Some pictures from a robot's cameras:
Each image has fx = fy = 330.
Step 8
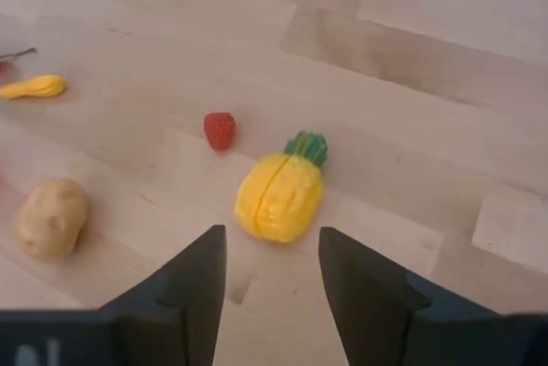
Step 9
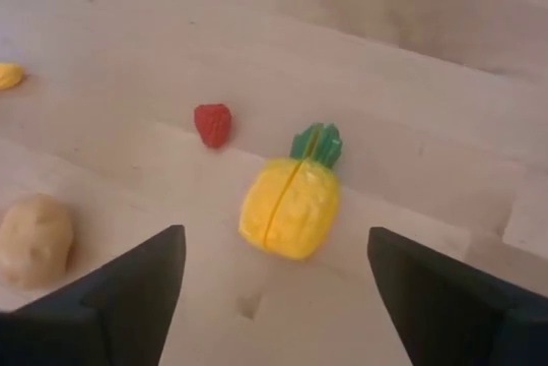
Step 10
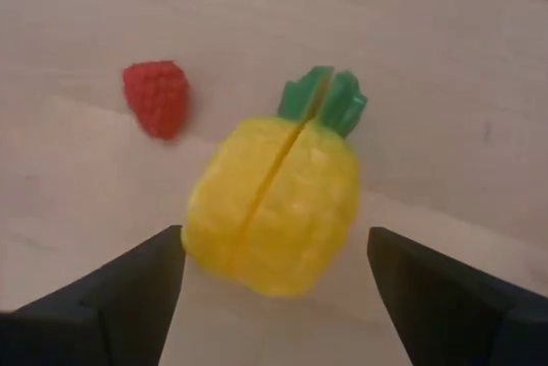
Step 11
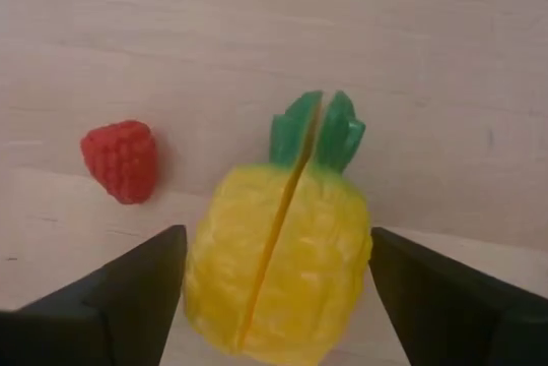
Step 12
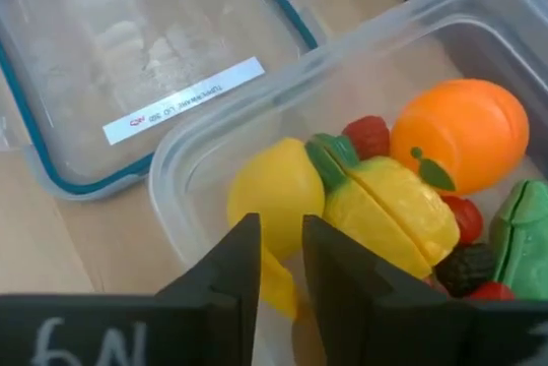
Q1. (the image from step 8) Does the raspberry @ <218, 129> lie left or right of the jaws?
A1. Looks like left.

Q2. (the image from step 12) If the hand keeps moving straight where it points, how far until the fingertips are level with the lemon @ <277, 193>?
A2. Close to 3.0 cm.

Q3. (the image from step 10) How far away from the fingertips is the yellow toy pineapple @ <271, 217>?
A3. approx 2.6 cm

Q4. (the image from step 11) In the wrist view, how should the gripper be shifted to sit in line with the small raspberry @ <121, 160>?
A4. Approximately 5.2 cm to the left and 2.5 cm up.

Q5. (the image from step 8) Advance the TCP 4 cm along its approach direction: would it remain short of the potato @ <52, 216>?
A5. yes

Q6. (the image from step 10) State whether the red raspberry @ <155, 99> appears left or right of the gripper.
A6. Should be left.

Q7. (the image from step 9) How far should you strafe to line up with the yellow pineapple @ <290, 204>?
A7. Maybe 0.8 cm to the right.

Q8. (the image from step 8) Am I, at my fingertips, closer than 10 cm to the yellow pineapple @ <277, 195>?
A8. yes

